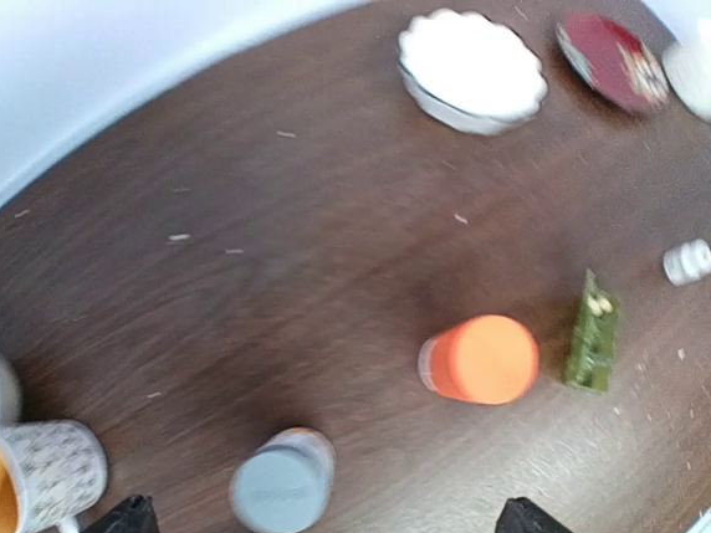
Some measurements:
Q1. Assuming the orange bottle stays put, should the patterned mug be carried down or up in the picture to reach it?
A1. up

Q2. left or right: which way does the patterned mug go to reach the orange bottle?
A2. right

Q3. Is 2.2 in forward too short, in the sense that the gripper's fingertips would stop short of the orange bottle?
A3. yes

